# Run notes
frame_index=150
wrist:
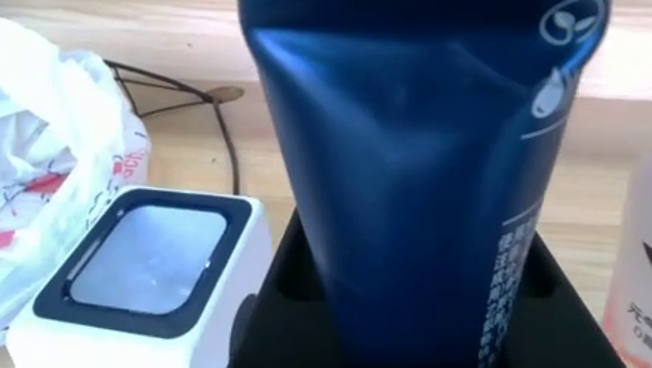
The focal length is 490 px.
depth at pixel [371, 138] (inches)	2
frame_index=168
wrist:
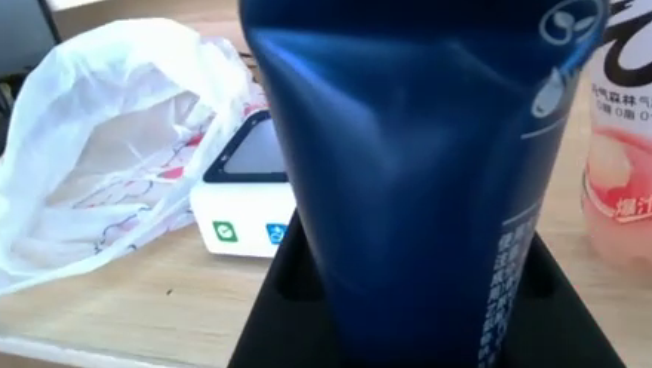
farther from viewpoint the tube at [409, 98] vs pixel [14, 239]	pixel [14, 239]
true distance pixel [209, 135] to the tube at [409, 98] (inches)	18
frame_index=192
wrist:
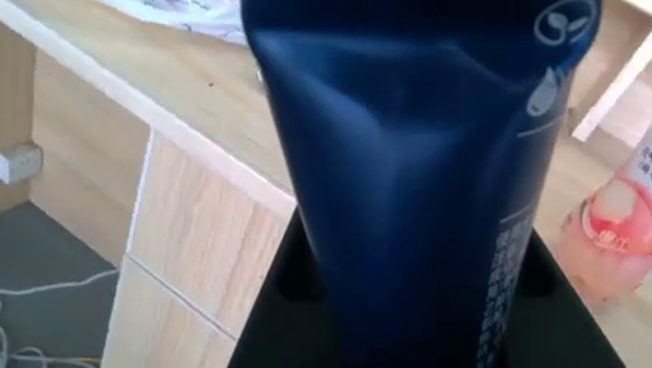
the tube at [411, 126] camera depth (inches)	2
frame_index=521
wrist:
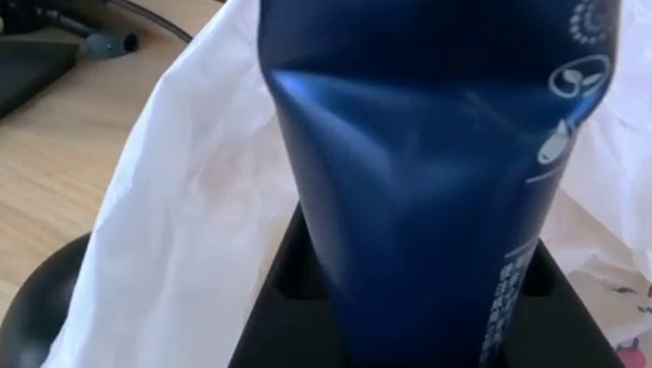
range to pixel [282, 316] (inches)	3
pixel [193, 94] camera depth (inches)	5
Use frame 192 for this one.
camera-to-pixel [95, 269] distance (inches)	51
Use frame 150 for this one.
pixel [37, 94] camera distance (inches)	17
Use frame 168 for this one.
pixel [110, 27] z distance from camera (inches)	23
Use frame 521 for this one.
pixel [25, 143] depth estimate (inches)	13
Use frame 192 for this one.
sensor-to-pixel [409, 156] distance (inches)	2
